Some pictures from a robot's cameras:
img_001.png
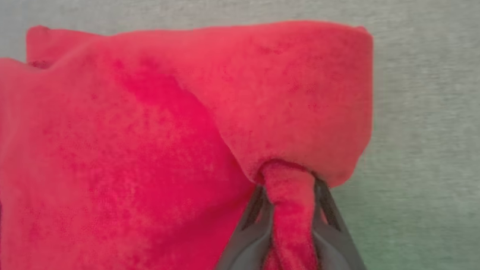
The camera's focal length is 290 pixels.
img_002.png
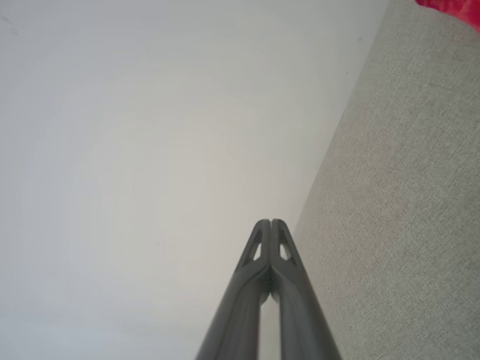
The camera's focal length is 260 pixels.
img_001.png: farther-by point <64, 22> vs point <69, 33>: 3.3 centimeters
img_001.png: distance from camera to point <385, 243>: 12.2 centimeters
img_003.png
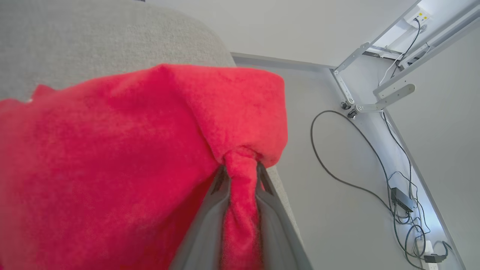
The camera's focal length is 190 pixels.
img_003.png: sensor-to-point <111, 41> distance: 20.6 centimeters
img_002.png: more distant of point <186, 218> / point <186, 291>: point <186, 291>
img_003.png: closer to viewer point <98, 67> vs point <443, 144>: point <98, 67>
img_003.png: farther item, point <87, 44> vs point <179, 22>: point <179, 22>
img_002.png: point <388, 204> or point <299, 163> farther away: point <299, 163>
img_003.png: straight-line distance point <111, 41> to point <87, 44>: 2.4 centimeters
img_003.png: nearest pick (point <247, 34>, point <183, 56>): point <183, 56>
